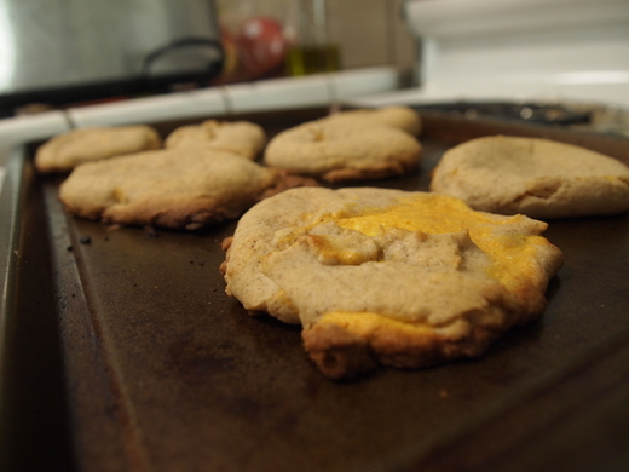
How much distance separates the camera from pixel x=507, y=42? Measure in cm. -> I'd estimate 67.3cm.
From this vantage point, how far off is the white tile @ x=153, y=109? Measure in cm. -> About 63.9cm from the camera.
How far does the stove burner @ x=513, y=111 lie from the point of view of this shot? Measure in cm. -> About 57.3cm.
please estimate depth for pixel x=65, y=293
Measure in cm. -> Pixel x=65, y=293 sits about 35.4cm away.
